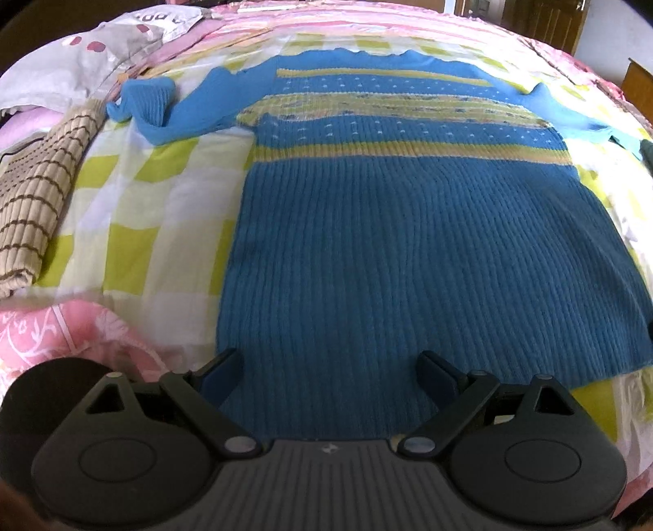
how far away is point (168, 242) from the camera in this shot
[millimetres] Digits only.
188
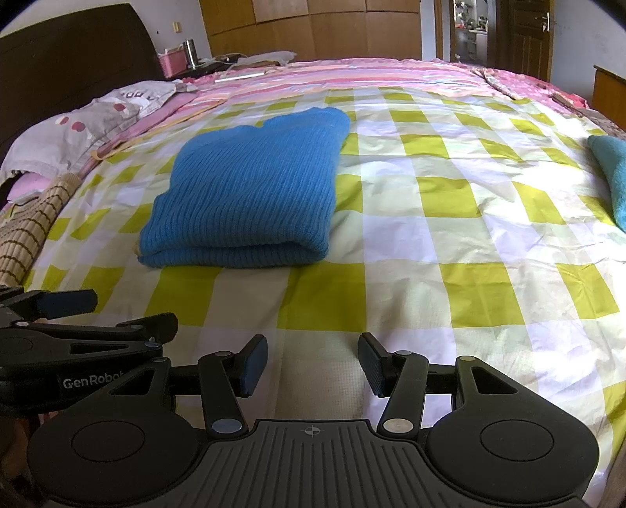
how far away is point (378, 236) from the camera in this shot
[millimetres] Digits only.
222
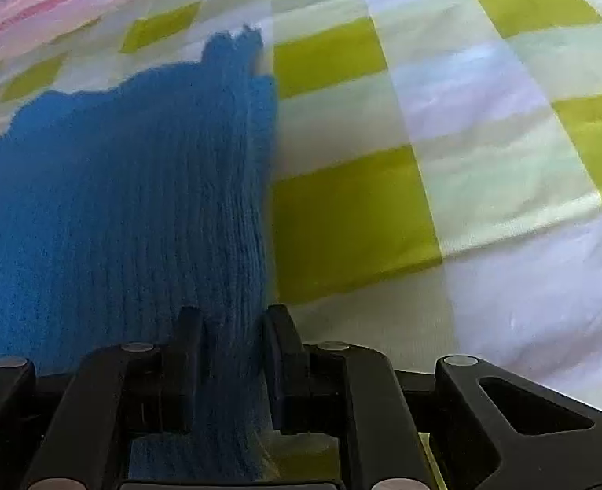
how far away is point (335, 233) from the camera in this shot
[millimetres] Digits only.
197
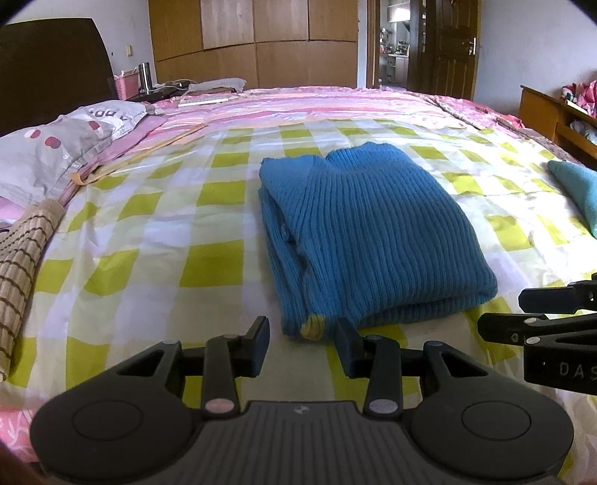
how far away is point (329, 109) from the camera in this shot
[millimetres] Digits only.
700
